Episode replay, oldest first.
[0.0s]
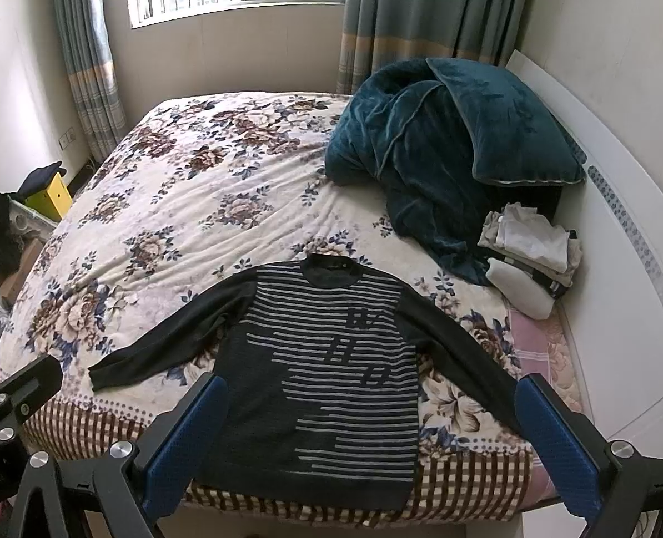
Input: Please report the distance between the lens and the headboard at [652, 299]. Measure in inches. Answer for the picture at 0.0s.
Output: 23.5 in.
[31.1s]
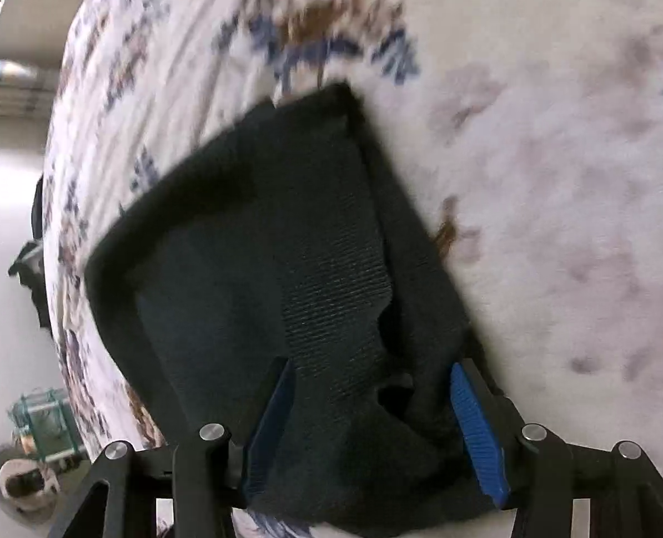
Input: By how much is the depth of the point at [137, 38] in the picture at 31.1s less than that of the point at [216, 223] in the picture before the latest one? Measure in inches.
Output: 30.3 in.
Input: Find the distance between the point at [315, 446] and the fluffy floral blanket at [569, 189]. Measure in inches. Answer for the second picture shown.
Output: 7.3 in.
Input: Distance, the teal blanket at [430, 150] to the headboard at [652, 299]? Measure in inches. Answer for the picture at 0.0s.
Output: 34.2 in.
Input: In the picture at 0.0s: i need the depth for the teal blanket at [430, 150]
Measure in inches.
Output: 43.6 in.
